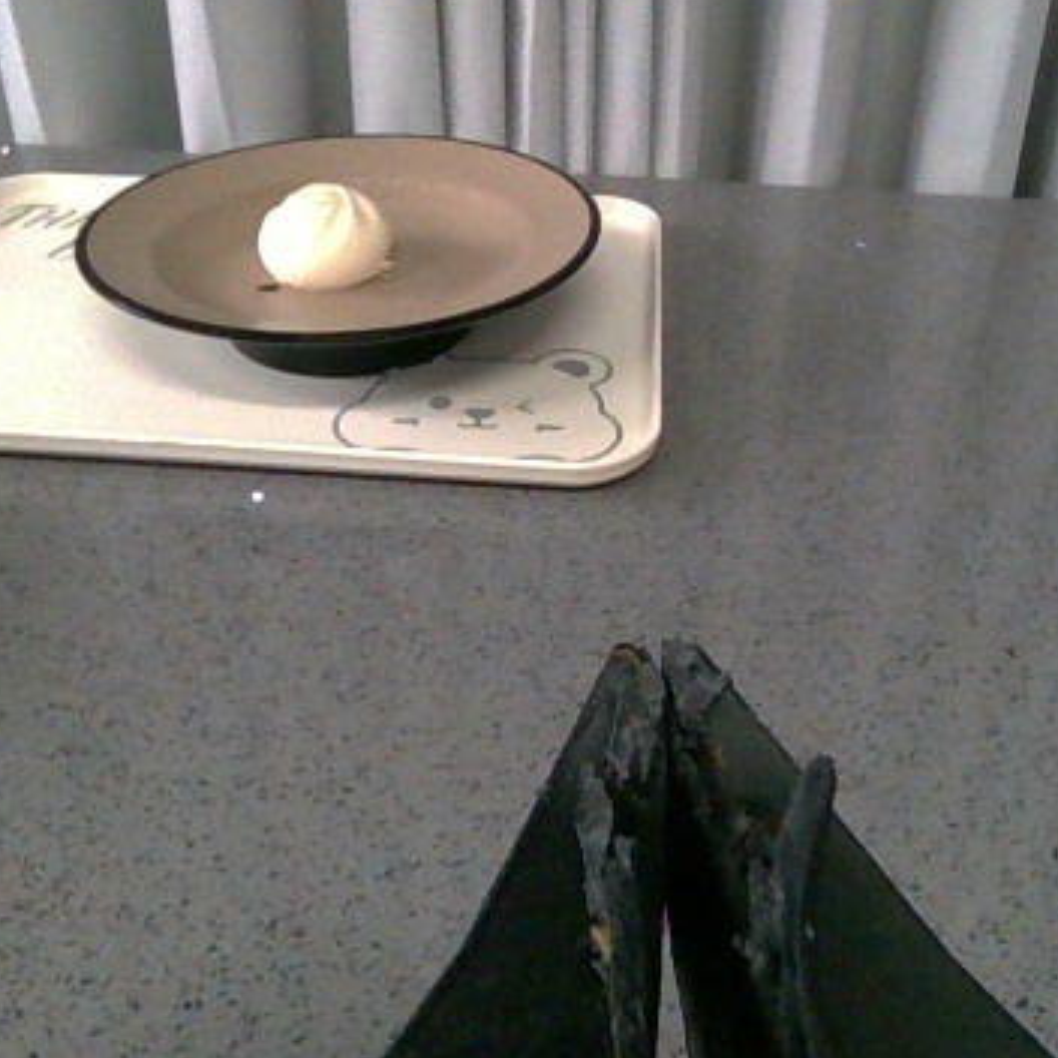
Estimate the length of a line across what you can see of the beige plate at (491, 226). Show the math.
Physical span ≈ 21.9 cm
Edge pixels: (76, 254), (598, 226)
Span in the image = √((598 − 76)² + (254 − 226)²) = 523 px
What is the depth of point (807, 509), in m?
0.430
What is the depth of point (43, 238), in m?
0.626
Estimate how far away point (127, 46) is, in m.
0.748
